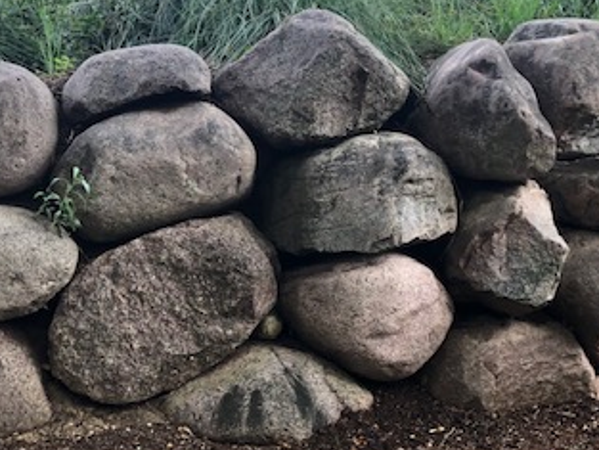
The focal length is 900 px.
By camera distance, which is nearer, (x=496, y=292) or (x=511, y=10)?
(x=496, y=292)

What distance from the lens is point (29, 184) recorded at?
8.86ft

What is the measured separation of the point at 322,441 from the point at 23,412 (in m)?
0.85

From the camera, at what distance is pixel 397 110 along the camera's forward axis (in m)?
2.87

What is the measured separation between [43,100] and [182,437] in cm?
106

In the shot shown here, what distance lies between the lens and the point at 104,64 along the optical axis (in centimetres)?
278

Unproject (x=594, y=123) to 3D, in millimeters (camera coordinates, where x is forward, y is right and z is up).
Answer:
(2966, 988, 342)

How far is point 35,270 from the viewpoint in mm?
2598

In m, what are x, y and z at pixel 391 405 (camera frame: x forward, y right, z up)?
(2.84, 0.29, -0.57)

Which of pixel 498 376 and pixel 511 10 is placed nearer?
pixel 498 376

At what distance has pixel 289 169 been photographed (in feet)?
9.39

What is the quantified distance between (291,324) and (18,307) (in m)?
0.81

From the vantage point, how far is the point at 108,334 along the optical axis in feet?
8.67

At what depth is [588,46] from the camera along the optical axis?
300 cm

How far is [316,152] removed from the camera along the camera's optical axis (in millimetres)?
2824

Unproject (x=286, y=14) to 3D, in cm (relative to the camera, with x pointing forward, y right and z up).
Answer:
(333, -4, 77)

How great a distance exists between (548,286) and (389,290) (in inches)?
20.3

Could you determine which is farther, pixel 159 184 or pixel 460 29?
pixel 460 29

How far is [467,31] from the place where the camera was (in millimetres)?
3419

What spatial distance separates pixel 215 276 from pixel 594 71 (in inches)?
56.2

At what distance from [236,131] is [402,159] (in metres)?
0.51
